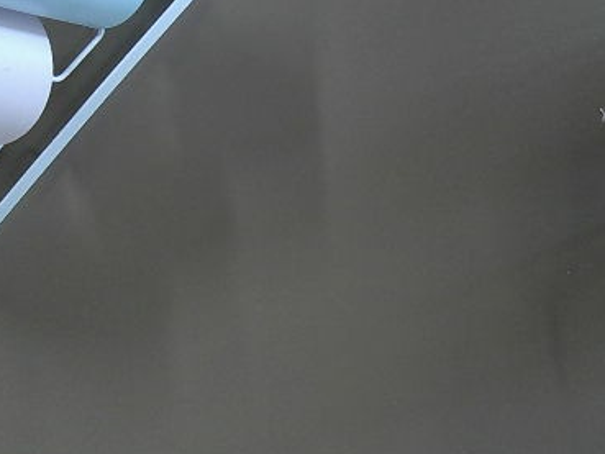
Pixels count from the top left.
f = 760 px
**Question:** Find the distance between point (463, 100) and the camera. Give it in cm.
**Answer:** 43.7

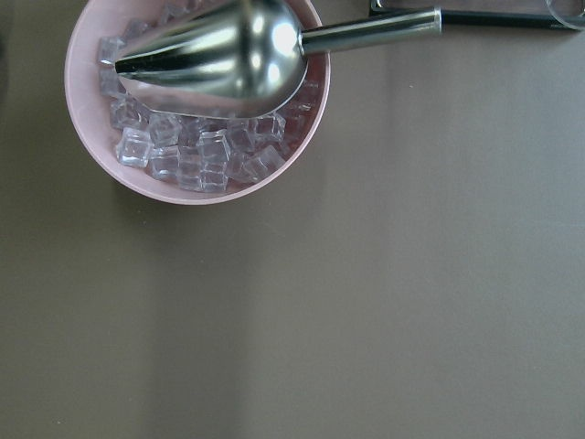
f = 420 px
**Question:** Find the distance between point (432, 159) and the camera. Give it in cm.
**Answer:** 40.2

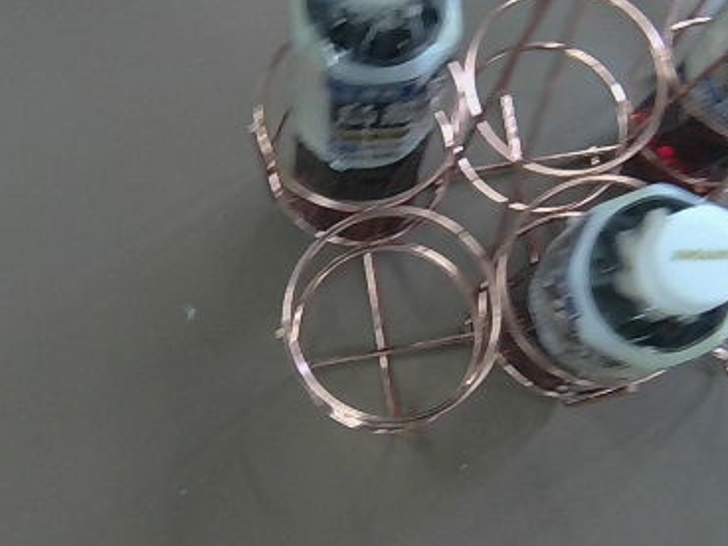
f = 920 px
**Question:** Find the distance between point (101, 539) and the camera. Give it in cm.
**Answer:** 44.8

